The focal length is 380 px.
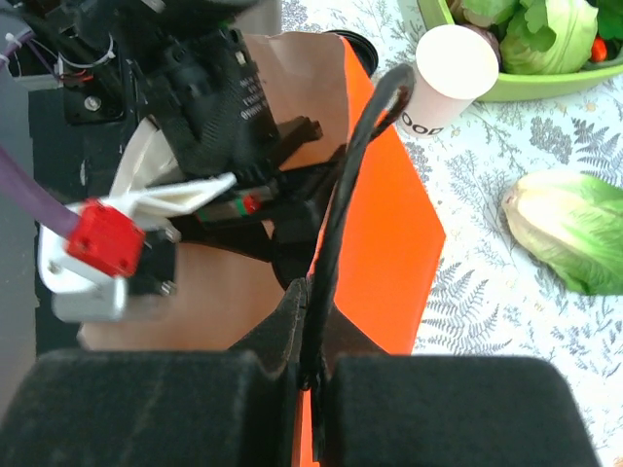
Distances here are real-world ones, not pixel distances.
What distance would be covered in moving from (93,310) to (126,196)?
0.042 m

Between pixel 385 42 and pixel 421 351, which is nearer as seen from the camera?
pixel 421 351

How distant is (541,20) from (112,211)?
0.467 metres

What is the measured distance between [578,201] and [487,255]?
0.363 ft

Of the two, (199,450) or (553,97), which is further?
(553,97)

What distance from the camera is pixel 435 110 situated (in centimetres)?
42.1

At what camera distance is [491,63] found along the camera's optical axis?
399 mm

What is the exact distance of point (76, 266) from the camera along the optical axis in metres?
0.116

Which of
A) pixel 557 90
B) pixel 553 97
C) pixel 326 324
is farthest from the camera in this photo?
pixel 553 97

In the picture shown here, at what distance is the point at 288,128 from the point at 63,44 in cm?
38.4

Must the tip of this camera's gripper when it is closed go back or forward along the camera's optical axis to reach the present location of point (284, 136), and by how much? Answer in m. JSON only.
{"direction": "forward", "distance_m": 0.045}

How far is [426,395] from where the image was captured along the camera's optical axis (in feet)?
0.105

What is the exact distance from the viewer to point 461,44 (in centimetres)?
40.5

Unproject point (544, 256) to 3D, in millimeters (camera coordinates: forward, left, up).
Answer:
(432, -266, -21)

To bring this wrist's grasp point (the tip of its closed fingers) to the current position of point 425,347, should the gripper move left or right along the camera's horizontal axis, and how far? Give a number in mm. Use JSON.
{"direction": "right", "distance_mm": 129}

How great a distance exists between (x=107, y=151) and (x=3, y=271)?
0.573 feet

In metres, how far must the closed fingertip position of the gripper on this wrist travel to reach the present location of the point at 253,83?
0.103

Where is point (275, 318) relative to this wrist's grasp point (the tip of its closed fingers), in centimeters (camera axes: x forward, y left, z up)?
(-4.7, 0.8, -0.2)

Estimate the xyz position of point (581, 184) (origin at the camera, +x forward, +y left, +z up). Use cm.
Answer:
(41.0, -29.2, 5.8)

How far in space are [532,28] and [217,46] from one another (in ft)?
1.245

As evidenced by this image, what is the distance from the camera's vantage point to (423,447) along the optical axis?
1.17 inches

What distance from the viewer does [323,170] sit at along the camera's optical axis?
183mm

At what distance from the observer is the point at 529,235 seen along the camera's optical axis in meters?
0.425

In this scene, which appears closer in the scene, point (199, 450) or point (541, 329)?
point (199, 450)

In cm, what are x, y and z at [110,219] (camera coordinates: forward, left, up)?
(11.3, 6.0, 0.5)

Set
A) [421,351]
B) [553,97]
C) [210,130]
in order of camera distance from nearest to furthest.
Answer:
1. [210,130]
2. [421,351]
3. [553,97]

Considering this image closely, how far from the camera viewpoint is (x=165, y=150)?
20.1cm
